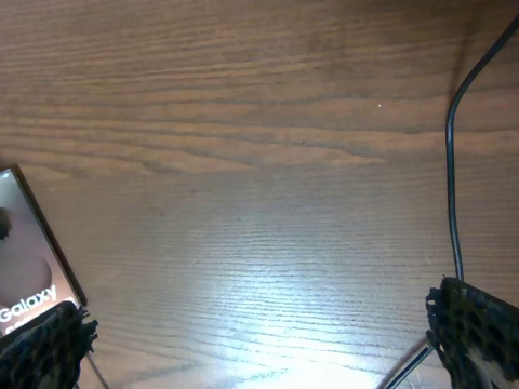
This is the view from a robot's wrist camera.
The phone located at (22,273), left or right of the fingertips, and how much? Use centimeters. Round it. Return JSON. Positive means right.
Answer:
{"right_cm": -23}
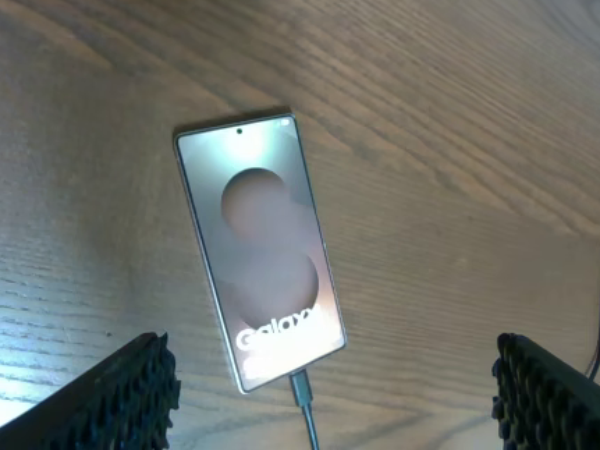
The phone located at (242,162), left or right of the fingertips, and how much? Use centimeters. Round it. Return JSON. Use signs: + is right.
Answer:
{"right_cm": -6}
